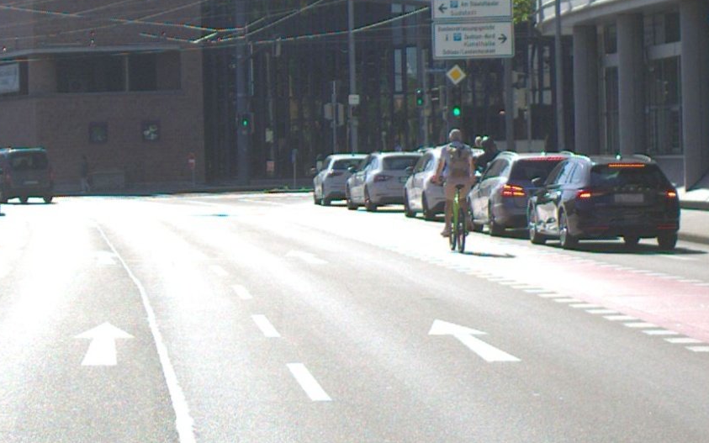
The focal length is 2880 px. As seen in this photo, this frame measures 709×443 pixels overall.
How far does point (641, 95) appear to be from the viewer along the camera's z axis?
71.1 m

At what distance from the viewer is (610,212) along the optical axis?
4395 cm

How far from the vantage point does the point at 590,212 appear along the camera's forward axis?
147 feet

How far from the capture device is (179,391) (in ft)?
60.1

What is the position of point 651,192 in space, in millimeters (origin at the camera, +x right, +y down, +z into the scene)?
(4480, -428, 43853)

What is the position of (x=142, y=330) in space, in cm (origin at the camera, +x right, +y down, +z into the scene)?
(-175, 90, 2379)

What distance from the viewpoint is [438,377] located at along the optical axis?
19.1 metres

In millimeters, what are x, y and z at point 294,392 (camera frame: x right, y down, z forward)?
(-379, 1068, 18186)

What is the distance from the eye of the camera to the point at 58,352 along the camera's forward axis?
21537 mm

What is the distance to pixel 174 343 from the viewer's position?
73.6ft

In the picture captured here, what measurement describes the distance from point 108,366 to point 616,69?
5289 cm

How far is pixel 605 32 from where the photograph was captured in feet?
236

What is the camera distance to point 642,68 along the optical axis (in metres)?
71.0
